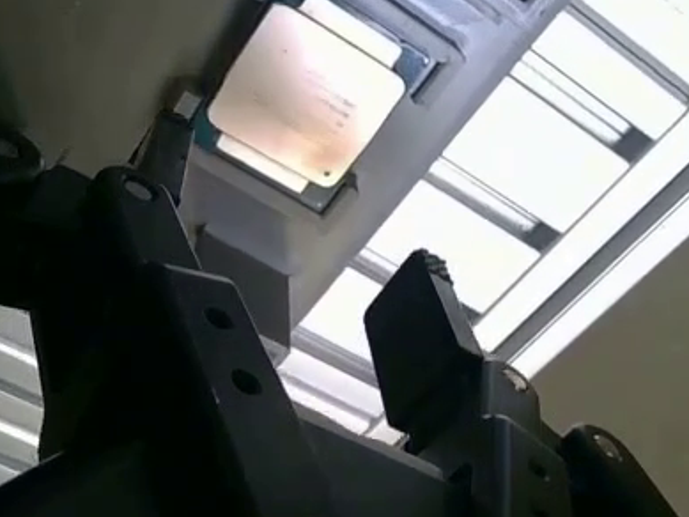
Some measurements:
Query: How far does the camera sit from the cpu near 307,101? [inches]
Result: approx. 7 inches
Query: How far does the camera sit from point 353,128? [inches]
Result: approx. 7 inches
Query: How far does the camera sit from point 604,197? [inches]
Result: approx. 9 inches
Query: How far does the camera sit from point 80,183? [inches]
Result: approx. 4 inches
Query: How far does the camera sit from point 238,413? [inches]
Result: approx. 3 inches
